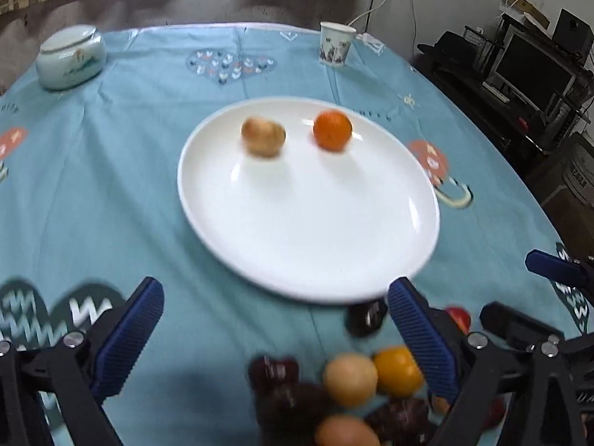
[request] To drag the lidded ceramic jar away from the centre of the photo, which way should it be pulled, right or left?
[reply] left
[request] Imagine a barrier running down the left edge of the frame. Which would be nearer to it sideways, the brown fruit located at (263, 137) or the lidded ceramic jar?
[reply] the lidded ceramic jar
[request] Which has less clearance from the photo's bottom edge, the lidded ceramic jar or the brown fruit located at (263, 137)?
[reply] the brown fruit
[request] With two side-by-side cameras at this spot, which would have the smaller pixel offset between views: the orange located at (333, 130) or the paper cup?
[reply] the paper cup
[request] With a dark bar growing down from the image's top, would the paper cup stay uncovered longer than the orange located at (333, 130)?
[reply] no
